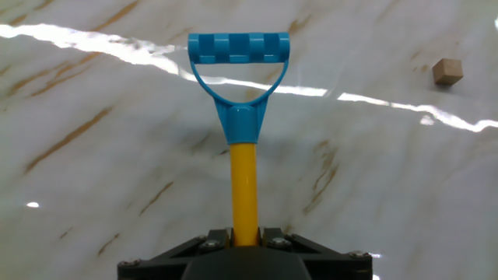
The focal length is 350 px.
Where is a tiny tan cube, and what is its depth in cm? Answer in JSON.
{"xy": [448, 72], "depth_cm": 35.1}
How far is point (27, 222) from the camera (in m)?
0.286
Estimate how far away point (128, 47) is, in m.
0.348
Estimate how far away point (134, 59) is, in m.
0.345
